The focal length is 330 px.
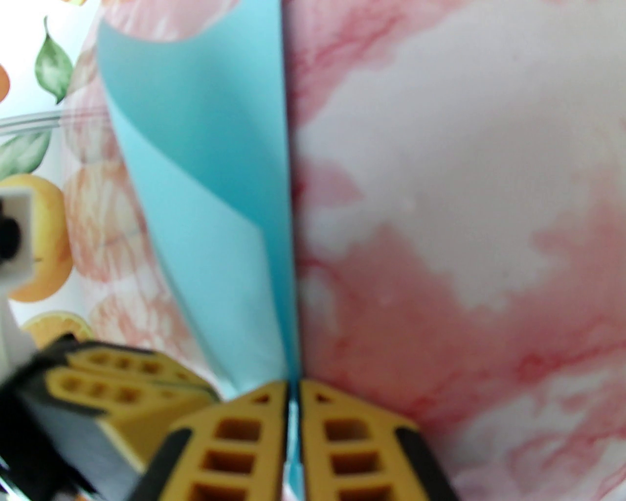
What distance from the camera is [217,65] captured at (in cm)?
8.8

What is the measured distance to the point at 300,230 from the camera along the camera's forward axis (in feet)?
0.271

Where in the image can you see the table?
(464, 196)

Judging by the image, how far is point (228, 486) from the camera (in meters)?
0.047

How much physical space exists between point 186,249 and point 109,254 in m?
0.170

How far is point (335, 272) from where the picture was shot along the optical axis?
7.7cm

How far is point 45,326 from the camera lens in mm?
528

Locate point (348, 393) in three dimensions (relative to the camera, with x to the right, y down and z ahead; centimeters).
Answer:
(1.5, 4.2, 8.1)

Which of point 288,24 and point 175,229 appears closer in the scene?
point 288,24

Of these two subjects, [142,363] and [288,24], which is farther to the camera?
[142,363]

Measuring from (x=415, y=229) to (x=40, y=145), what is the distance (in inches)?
30.52

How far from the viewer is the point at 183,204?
11.8 cm

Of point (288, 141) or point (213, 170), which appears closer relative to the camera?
point (288, 141)

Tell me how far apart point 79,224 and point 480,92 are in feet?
1.497

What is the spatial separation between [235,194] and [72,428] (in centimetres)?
9.3

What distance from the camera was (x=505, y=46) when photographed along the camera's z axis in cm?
3.9

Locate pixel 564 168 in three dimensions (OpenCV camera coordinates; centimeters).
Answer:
(4.4, -1.2, 3.8)

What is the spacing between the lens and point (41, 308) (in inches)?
20.74
